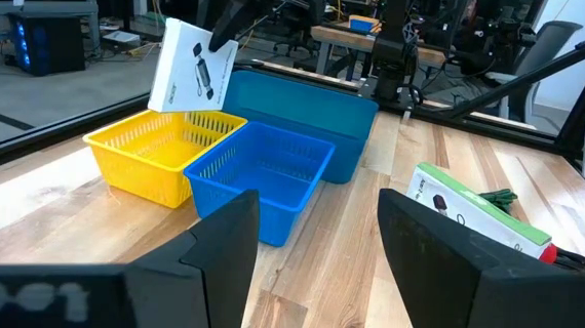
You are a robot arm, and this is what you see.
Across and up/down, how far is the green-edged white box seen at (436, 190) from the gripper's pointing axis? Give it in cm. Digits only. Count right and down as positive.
(12, 8)
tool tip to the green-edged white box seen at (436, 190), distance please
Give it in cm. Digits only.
23
